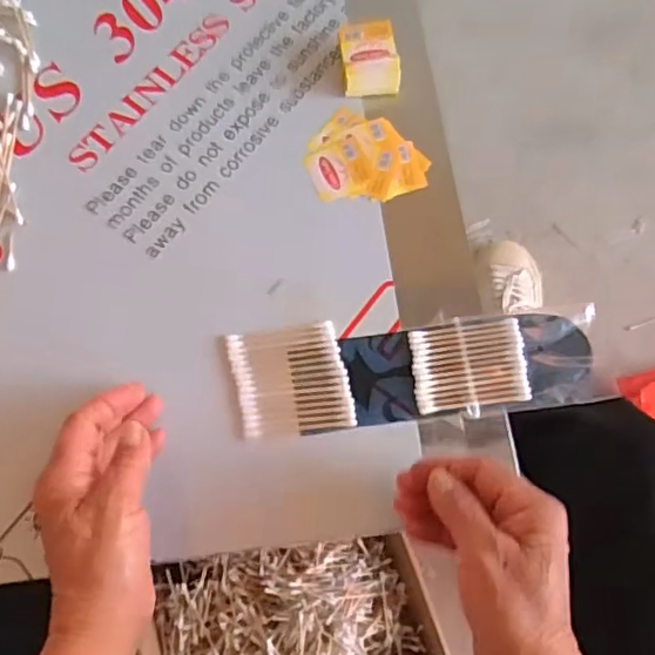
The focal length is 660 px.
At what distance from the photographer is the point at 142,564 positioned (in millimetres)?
334

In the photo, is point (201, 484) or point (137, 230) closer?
point (201, 484)

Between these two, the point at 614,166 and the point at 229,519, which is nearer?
the point at 229,519

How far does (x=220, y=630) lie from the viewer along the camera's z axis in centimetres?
75.4

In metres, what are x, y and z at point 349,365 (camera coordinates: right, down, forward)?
(0.014, 0.025, 0.436)

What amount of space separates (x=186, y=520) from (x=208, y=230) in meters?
0.195

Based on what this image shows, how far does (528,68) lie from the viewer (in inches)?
39.49

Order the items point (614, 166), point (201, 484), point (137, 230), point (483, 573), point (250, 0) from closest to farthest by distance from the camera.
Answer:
point (483, 573) < point (201, 484) < point (137, 230) < point (250, 0) < point (614, 166)

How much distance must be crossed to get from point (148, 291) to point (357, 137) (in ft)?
0.610

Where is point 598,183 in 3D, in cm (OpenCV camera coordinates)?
(39.6, -21.0, 97.1)

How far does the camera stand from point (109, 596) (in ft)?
1.025

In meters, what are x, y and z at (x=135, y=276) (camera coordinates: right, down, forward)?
(-0.132, -0.035, 0.456)

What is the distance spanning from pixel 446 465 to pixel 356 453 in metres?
0.088

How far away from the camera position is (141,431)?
1.208ft

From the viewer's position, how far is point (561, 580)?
32.0 centimetres

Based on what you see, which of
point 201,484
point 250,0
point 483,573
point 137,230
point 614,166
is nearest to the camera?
point 483,573

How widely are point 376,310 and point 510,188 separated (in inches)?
24.71

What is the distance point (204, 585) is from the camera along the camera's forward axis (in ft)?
2.565

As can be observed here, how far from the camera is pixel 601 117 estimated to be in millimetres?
973

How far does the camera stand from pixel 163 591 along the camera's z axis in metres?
0.796

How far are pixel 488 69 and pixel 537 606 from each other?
906mm

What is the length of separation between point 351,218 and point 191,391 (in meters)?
0.162
